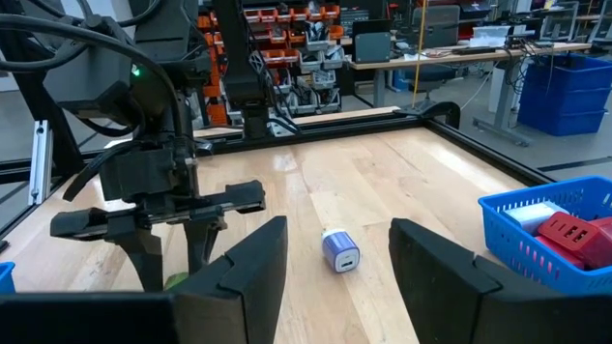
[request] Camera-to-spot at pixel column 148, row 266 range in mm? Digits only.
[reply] 276
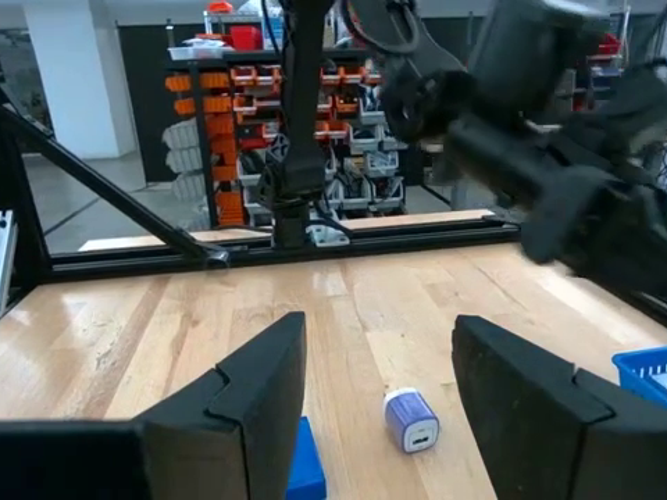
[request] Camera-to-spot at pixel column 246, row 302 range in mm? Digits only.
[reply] 551
